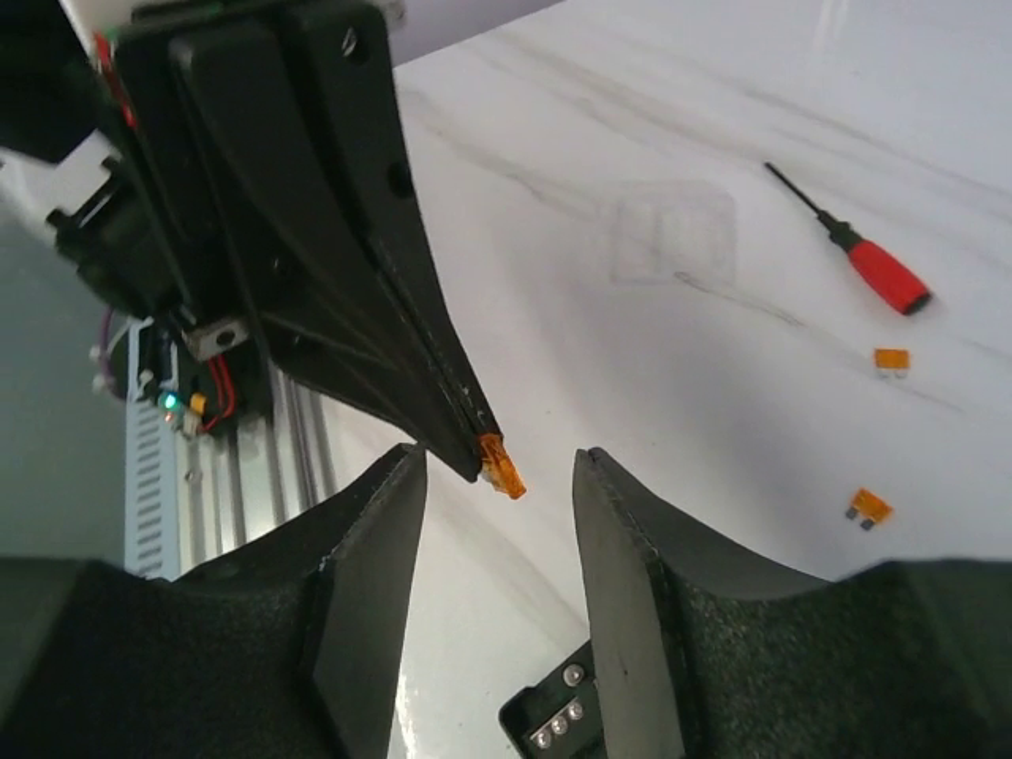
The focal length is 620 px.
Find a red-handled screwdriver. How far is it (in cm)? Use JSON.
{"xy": [883, 272], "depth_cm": 39.5}
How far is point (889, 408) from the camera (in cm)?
37.1
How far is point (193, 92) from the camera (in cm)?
13.1
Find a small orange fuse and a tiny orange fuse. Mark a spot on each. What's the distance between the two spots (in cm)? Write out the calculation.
Small orange fuse: pixel (497, 465), depth ≈ 17.3 cm
Tiny orange fuse: pixel (865, 505), depth ≈ 34.6 cm
Difference across the image ≈ 20.8 cm
Depth difference = 34.6 − 17.3 = 17.3 cm
Distance = √(difference across the image² + depth difference²) = √(20.8² + 17.3²) = 27.1 cm
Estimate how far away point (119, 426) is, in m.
0.488
